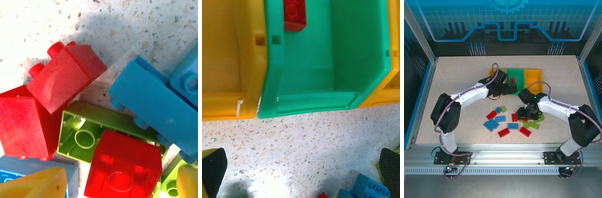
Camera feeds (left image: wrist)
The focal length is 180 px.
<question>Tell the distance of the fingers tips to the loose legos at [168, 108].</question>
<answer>43mm</answer>
